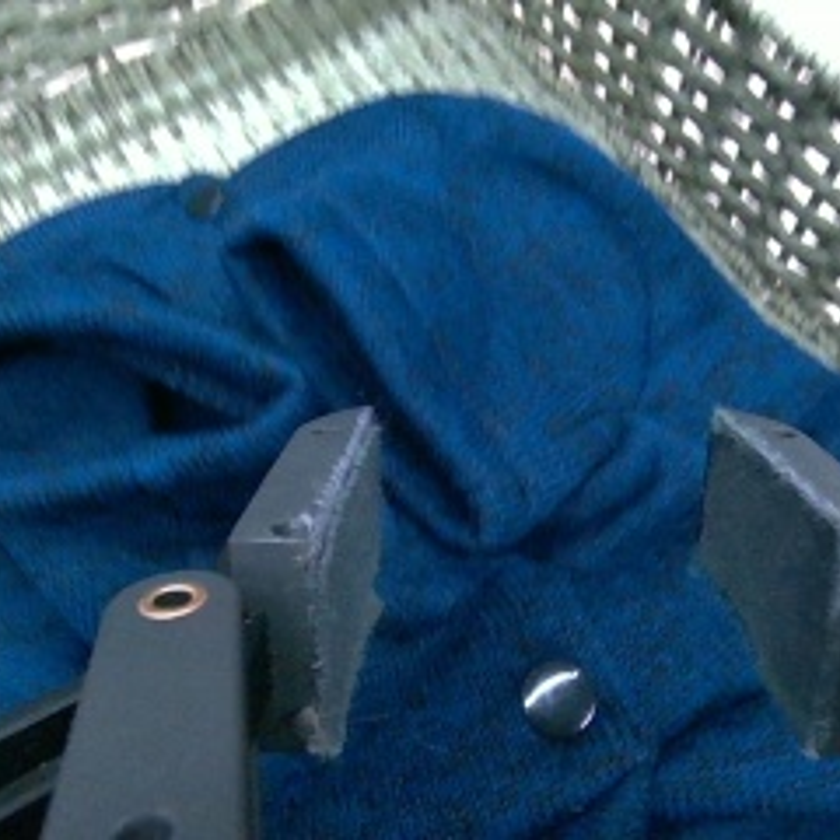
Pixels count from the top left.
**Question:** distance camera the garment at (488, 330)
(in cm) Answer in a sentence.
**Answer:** In camera coordinates, the garment at (488, 330) has a depth of 16.8 cm.

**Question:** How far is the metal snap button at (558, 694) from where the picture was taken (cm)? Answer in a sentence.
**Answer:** The distance from the camera to the metal snap button at (558, 694) is 12.2 cm.

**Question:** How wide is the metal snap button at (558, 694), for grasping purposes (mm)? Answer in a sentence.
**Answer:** The metal snap button at (558, 694) is roughly 12 mm across.

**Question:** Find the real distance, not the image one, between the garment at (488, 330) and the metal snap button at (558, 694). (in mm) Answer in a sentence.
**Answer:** Going straight from the garment at (488, 330) to the metal snap button at (558, 694) covers 79 mm.

